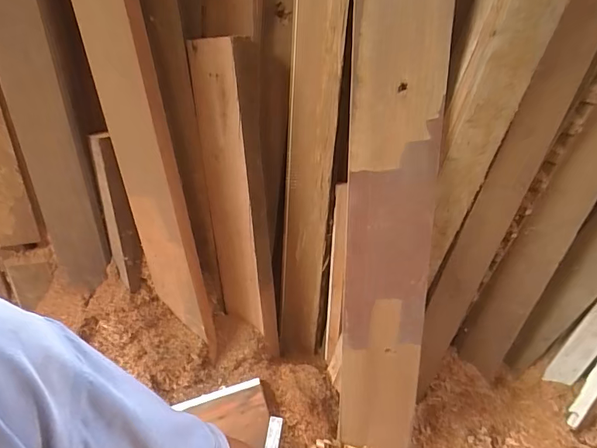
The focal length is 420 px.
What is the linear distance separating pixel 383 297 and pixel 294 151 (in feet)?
1.175

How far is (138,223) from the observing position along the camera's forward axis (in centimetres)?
86.3

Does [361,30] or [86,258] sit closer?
[361,30]

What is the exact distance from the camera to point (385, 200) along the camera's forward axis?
80.7cm

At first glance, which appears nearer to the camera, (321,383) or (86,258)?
(86,258)

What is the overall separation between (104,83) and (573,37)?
828 mm

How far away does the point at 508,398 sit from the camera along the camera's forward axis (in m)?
1.167

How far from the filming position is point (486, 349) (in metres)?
1.103

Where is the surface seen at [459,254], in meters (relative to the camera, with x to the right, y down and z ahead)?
(0.342, 0.065, 0.935)

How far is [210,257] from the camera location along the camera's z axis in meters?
0.961

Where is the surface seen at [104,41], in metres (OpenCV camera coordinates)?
(-0.318, -0.299, 0.672)

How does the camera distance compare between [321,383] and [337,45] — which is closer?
[337,45]

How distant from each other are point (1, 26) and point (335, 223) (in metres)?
0.731

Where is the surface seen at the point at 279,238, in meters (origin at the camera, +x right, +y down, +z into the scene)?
(-0.051, 0.037, 1.084)

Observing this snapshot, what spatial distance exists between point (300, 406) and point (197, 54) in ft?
2.621

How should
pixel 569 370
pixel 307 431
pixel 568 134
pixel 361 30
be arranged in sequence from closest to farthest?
pixel 361 30 < pixel 568 134 < pixel 307 431 < pixel 569 370

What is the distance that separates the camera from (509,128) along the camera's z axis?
809mm

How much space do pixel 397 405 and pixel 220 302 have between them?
0.457 meters

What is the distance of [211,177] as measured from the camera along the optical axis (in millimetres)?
862

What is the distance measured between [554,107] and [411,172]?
0.285m

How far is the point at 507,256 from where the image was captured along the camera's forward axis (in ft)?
3.359

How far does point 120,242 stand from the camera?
0.903m

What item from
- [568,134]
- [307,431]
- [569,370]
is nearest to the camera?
[568,134]
